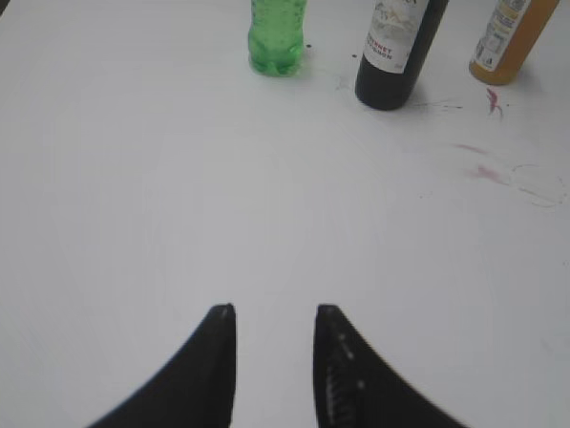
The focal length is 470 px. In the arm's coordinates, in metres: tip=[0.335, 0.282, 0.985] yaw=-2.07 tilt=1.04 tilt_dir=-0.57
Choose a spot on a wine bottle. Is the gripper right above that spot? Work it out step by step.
Wine bottle: at (405, 24)
Spot straight below the gripper: below the picture
Gap right in the picture: about 0.123 m
Gap up in the picture: about 0.332 m
Picture right, in the arm's axes = (cos(yaw), sin(yaw)) = (cos(-2.07), sin(-2.07)) = (-0.479, -0.878)
Picture up, in the arm's axes = (-sin(yaw), cos(yaw)) = (0.878, -0.479)
Move = gap right * picture right + gap up * picture up = 0.123 * (-0.479, -0.878) + 0.332 * (0.878, -0.479) = (0.233, -0.267) m
Target = tip + move = (0.335, 0.282) + (0.233, -0.267) = (0.568, 0.015) m
Distance to move = sqrt(0.233^2 + (-0.267)^2) = 0.354 m
Lined up (within 0.02 m)? 0.354 >= 0.02, so no
